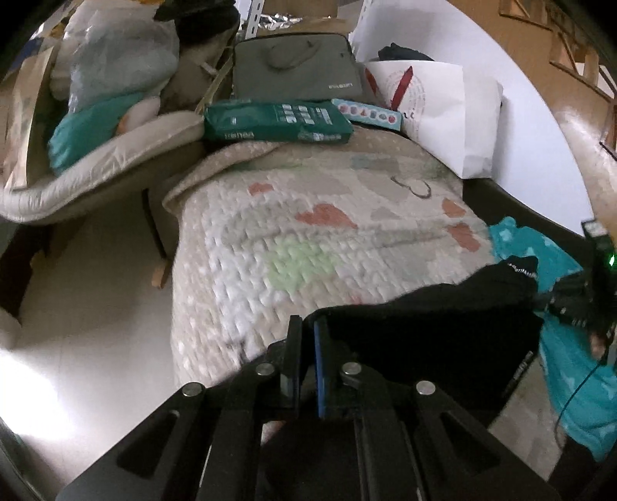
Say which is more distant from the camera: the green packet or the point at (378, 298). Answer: The green packet, it's more distant.
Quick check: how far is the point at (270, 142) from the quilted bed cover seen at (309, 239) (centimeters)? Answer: 26.8 centimeters
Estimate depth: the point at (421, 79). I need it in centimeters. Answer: 45.1 centimeters from the camera.
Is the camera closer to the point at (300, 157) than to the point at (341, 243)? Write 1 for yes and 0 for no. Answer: 0
